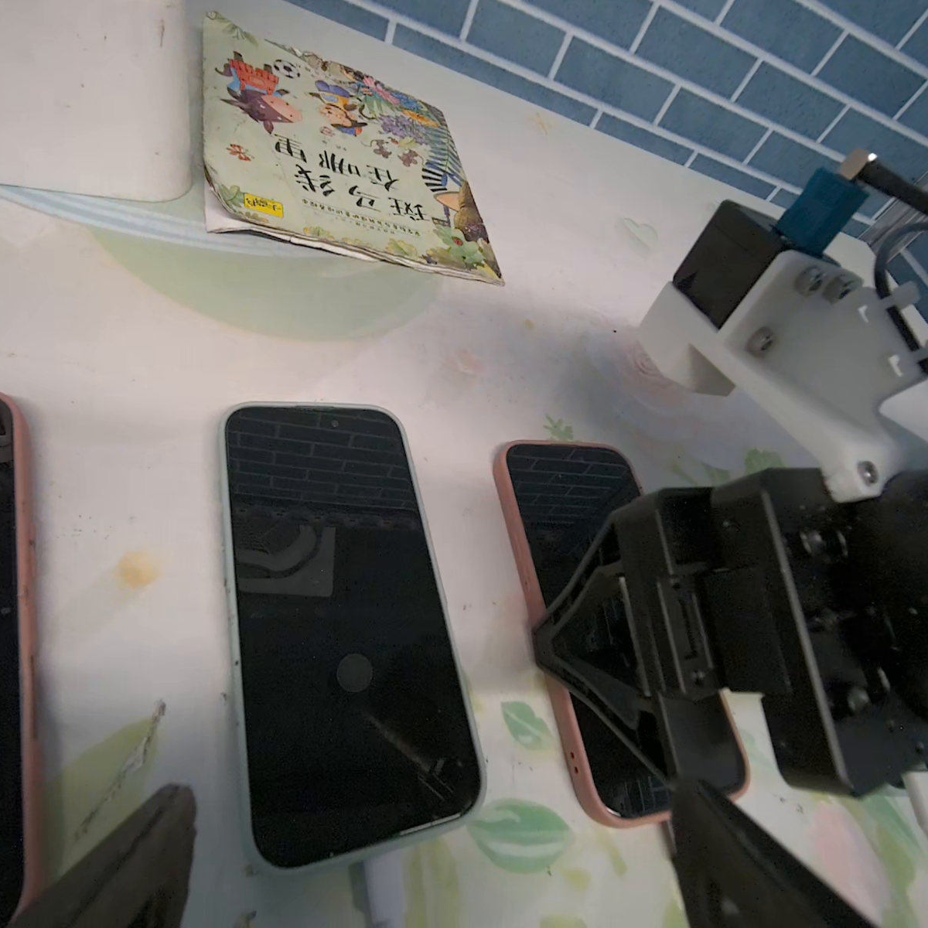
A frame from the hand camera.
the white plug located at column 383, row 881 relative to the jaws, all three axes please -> left 14 millimeters, down 70 millimeters, forward 23 millimeters
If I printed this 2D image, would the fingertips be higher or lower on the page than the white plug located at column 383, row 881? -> higher
